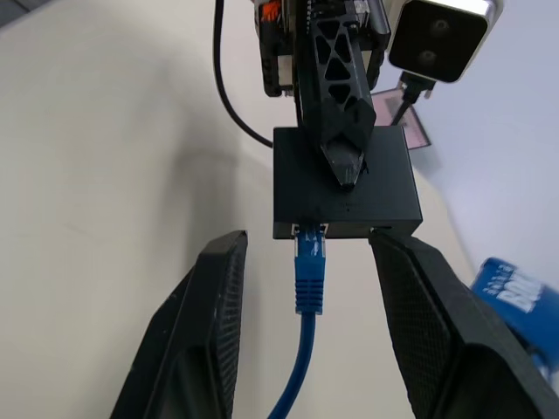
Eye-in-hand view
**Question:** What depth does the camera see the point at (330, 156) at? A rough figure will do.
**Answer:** Approx. 12 centimetres

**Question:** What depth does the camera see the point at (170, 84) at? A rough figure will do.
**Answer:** Approx. 29 centimetres

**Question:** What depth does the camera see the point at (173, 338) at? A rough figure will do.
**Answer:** Approx. 6 centimetres

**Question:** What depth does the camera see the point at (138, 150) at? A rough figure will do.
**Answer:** Approx. 23 centimetres

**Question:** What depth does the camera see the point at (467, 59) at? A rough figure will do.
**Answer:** Approx. 16 centimetres

